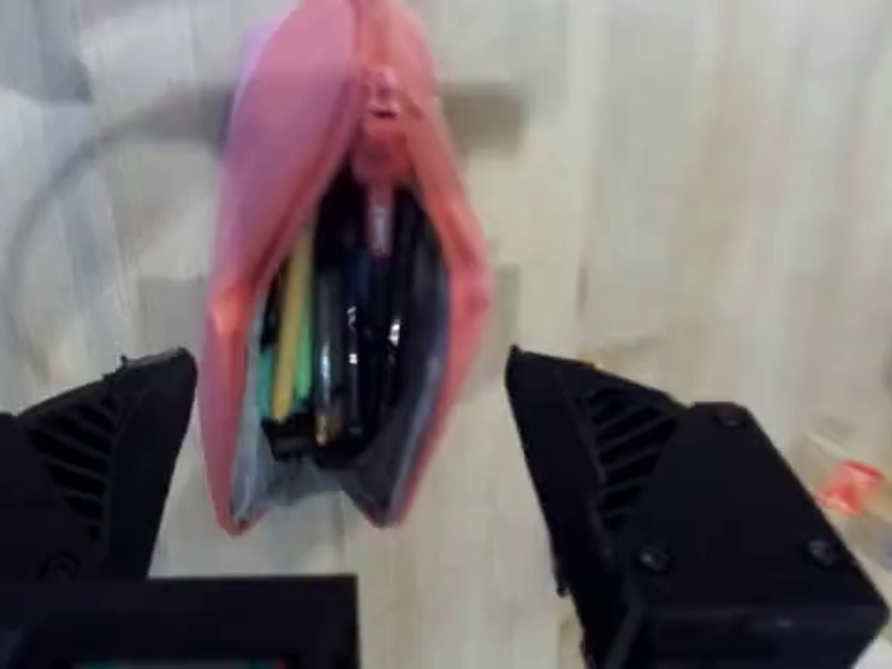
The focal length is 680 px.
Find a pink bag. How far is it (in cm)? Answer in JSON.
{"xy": [335, 108], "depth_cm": 21.8}
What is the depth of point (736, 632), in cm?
10.0
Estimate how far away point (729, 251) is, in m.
0.349
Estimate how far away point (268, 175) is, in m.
0.237
